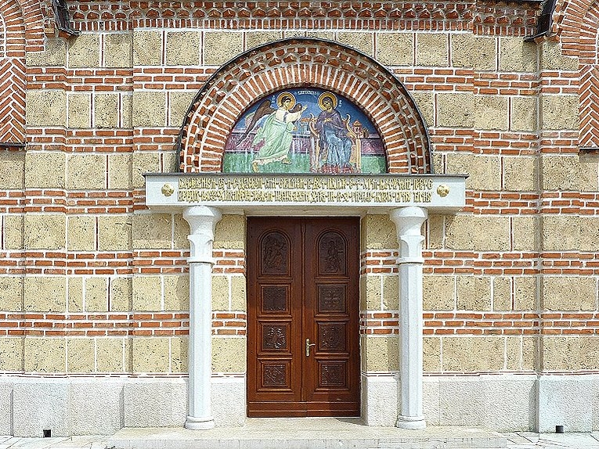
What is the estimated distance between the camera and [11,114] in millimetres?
9997

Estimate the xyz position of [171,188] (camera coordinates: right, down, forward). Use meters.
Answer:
(-1.51, -0.43, 9.42)

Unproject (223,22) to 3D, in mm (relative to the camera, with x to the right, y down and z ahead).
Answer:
(-928, -2473, 9822)

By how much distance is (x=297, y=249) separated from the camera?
1016 centimetres

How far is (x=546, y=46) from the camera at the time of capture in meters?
10.1

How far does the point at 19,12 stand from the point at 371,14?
173 inches

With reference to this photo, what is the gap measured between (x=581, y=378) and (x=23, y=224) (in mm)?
7110

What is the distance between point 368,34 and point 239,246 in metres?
3.03

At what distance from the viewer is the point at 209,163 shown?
9736 millimetres

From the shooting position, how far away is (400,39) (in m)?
9.87

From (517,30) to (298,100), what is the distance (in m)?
2.94

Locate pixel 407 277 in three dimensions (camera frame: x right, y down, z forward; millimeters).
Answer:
(1291, 632, 9600)

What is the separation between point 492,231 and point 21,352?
19.5ft

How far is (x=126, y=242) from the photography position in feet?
32.1

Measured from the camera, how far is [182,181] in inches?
373

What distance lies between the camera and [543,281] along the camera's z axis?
32.7 ft

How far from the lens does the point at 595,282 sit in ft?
32.8

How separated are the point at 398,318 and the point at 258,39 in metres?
3.80
